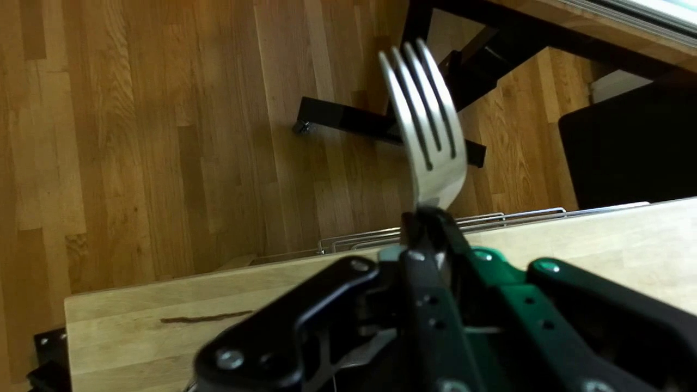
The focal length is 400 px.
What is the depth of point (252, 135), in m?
1.291
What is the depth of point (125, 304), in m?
0.365
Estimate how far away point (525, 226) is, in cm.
45.0
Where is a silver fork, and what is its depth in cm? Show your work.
Pixel: (429, 123)
Edges: (400, 131), (457, 117)
Span in the image = √((457 - 400)² + (131 - 117)²) = 59 px
Actual span ≈ 2.2 cm
Depth = focal length · actual span / span in the image = 400 · 2.2 / 59 = 14.9 cm
